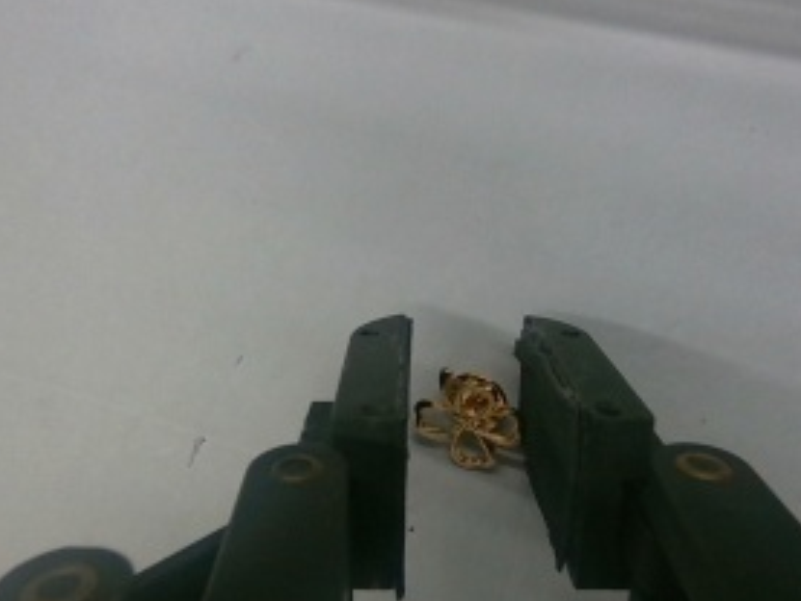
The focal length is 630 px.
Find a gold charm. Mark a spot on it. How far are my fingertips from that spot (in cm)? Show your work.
Where the fingertips would meet: at (459, 368), depth: about 11.2 cm
Gold charm: at (467, 417), depth: about 10.8 cm
Ahead = object depth - fingertip depth = 10.8 - 11.2 = -0.4 cm
Right of the fingertips: about 0.1 cm
Down from the fingertips: about 0.8 cm
Straight-line distance = sqrt(ahead^2 + right^2 + down^2) = sqrt((-0.4)^2 + 0.1^2 + 0.8^2) = 0.9 cm
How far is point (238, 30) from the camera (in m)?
0.136
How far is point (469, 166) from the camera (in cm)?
12.2
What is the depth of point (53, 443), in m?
0.129
